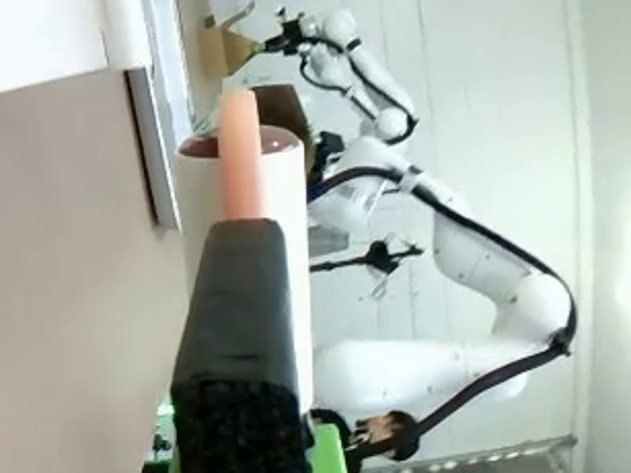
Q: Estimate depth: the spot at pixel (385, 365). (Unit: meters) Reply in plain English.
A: The range from the camera to the spot at pixel (385, 365) is 1.113 meters.
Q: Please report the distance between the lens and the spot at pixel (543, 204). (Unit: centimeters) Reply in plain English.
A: Looking through the camera, the spot at pixel (543, 204) is about 409.3 centimeters away.
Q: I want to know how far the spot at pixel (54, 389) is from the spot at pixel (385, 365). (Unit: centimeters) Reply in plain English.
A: Measured point to point, the spot at pixel (54, 389) and the spot at pixel (385, 365) are 72.8 centimeters apart.
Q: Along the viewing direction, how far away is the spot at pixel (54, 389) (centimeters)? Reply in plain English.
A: Along the camera's viewing axis, the spot at pixel (54, 389) is 44.6 centimeters out.
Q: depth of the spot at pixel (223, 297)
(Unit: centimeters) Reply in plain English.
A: Seen from the camera, the spot at pixel (223, 297) lies at a depth of 12.5 centimeters.
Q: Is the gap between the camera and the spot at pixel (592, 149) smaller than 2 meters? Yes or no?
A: No.
